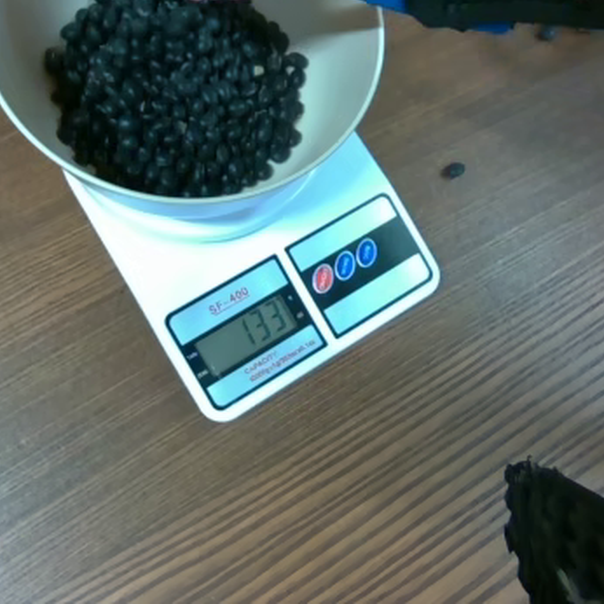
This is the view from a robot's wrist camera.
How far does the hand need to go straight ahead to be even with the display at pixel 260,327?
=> 7.4 inches more.
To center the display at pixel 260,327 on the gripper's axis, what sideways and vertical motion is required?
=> Aligning the claw with the display at pixel 260,327 in the gripper's frame takes 0.1 inches to the right and 3.0 inches down.
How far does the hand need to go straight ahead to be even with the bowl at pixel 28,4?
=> 8.3 inches more.
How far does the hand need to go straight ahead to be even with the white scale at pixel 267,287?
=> 7.7 inches more.
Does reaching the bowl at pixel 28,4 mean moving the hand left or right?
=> Left, no doubt.
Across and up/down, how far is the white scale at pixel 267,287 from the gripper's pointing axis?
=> The gripper should go 0.2 inches to the right and 2.2 inches down.
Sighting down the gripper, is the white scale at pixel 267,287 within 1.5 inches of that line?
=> No
